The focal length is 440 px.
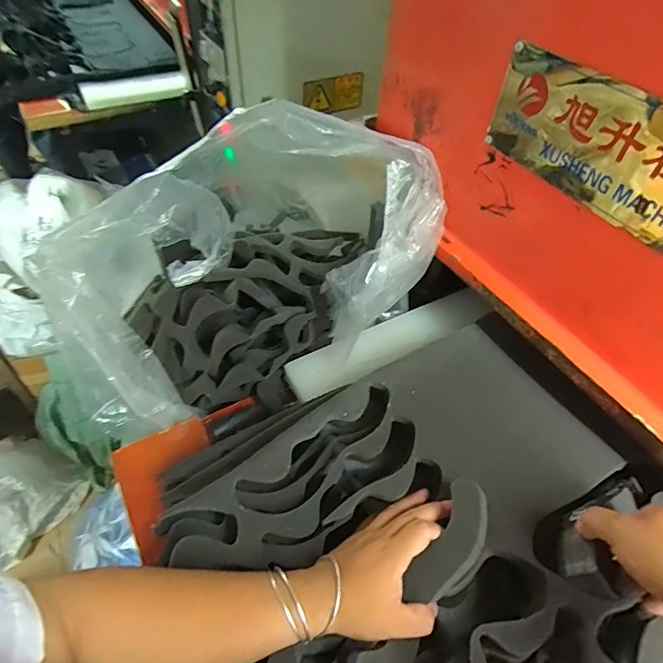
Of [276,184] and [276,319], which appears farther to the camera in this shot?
[276,184]

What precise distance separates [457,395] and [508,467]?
0.099m

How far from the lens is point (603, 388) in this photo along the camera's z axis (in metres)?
0.464

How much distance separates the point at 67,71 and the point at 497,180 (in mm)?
1091

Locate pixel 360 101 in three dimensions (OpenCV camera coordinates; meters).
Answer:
(0.069, -0.552, 1.052)

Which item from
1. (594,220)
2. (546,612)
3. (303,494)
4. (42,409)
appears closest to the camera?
(546,612)

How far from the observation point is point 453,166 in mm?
557

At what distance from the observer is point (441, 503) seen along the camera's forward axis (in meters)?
0.443

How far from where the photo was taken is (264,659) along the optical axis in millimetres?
372

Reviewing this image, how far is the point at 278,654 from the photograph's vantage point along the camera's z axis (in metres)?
0.375

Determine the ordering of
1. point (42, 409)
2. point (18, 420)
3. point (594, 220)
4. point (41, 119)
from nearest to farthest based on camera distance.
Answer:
1. point (594, 220)
2. point (41, 119)
3. point (42, 409)
4. point (18, 420)

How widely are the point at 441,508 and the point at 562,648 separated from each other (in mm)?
140

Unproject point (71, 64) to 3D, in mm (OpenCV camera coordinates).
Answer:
(-621, -639, 1048)

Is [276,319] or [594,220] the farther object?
[276,319]

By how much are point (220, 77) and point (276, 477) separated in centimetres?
86.9

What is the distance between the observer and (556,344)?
19.64 inches

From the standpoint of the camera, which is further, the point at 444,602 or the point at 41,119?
the point at 41,119

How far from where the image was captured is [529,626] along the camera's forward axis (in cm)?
35.6

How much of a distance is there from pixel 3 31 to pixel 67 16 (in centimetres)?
24.8

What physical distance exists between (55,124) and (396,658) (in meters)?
1.228

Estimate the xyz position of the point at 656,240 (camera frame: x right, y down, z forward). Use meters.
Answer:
(0.287, -0.080, 0.387)

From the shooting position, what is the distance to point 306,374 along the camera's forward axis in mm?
615

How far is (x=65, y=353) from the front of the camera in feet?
3.581
